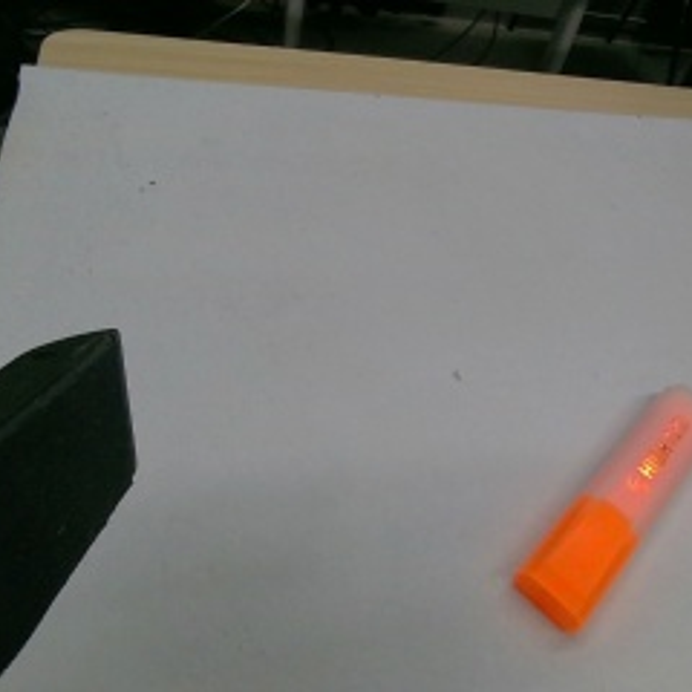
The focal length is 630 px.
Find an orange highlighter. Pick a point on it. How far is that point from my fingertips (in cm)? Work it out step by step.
Where the fingertips would meet: pixel (445, 388), depth ≈ 11.4 cm
Orange highlighter: pixel (569, 572), depth ≈ 19.6 cm
Forward = object depth − fingertip depth = 19.6 − 11.4 = 8.2 cm
Right of the fingertips ≈ 4.6 cm
Down from the fingertips ≈ 6.3 cm
Total distance = √(forward² + right² + down²) = √(8.2² + 4.6² + 6.3²) = 11.3 cm
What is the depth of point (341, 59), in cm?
44.5
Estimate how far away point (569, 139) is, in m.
0.407
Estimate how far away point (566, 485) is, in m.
0.231
